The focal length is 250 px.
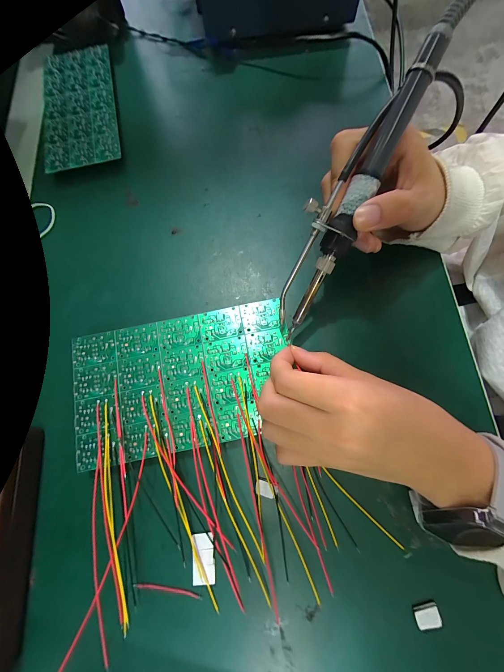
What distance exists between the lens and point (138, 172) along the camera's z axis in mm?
264

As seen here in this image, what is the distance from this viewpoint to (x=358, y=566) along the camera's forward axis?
172mm

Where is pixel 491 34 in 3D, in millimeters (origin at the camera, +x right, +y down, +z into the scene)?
(969, -1221, 1016)

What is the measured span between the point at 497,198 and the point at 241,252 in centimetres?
20.2

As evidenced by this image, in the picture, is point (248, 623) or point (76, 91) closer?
point (248, 623)

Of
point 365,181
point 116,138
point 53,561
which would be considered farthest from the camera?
point 116,138

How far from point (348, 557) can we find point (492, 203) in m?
0.28

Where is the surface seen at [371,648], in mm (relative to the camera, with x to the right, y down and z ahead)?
(77, 201, 161)

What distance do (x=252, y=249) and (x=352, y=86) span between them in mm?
225

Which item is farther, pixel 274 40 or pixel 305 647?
pixel 274 40

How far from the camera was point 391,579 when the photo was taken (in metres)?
0.17

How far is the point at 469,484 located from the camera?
13.9 centimetres

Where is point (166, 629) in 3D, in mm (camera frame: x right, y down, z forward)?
(-57, 195, 167)

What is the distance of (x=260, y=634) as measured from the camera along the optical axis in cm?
16.6

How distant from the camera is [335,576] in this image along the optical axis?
170mm

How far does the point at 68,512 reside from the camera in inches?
7.31

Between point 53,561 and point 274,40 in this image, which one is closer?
point 53,561

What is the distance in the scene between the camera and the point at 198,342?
20.3 centimetres

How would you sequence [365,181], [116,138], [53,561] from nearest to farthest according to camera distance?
[365,181], [53,561], [116,138]

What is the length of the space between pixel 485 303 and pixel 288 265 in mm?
188

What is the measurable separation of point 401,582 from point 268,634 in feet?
0.31

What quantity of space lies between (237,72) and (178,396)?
1.170 feet

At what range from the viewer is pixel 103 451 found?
0.607 feet
